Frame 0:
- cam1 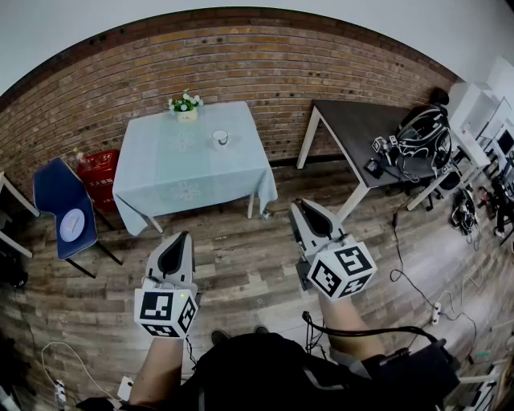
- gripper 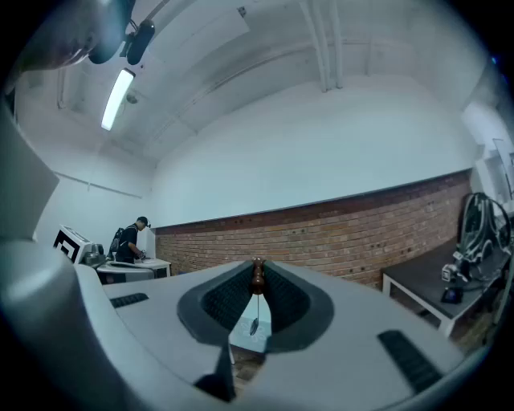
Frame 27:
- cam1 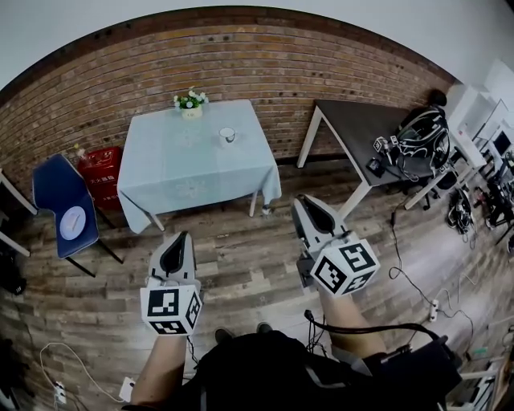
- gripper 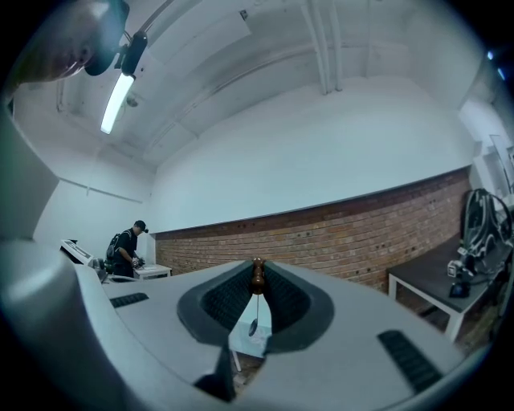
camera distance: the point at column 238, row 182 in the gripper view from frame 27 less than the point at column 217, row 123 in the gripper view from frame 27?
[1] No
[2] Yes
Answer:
[2]
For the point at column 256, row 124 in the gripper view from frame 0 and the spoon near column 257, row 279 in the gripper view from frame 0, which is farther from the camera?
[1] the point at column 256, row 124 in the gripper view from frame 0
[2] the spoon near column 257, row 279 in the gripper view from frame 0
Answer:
[1]
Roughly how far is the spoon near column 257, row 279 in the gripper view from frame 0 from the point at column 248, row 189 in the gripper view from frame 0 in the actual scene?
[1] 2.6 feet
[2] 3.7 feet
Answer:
[2]
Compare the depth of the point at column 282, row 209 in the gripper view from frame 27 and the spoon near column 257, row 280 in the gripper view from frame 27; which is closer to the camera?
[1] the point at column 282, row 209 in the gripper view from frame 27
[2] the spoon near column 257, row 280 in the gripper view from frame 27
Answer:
[2]
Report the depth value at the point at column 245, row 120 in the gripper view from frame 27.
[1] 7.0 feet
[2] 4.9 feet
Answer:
[2]
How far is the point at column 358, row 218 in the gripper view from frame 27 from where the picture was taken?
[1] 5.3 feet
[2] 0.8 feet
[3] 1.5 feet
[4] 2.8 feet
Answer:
[4]
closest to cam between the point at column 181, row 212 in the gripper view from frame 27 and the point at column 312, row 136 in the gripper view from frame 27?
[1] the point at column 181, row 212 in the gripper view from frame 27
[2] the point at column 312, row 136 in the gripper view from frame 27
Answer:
[2]
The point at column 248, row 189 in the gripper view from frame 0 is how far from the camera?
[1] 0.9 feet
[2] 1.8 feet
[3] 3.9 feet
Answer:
[3]
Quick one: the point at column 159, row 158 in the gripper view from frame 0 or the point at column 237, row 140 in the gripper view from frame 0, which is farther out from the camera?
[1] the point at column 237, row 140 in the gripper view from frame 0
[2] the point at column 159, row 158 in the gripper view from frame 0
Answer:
[2]
